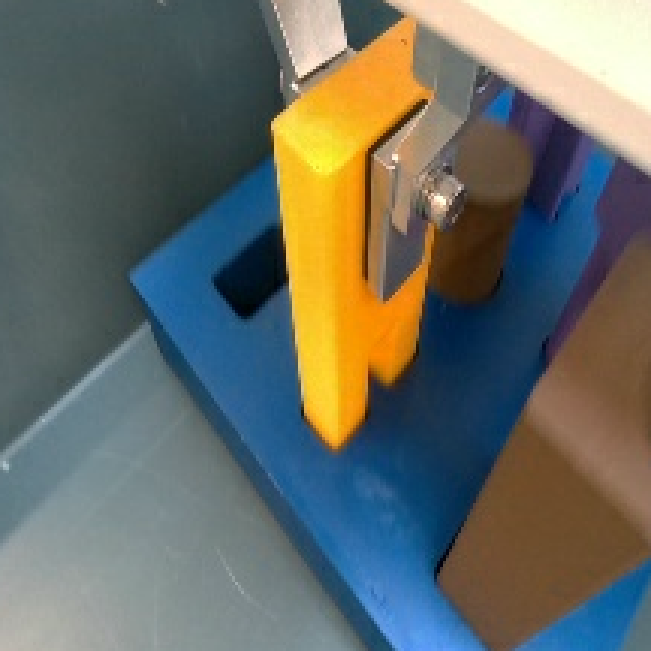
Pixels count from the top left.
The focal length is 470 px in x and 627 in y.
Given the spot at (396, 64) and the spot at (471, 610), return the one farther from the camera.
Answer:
the spot at (471, 610)
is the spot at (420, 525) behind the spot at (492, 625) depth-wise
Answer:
Yes
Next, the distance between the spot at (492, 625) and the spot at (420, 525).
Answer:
approx 3.9 cm
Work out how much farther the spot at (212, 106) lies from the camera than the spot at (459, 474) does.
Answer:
Estimated 9.1 cm.
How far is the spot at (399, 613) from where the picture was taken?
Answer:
Maybe 16.3 cm.
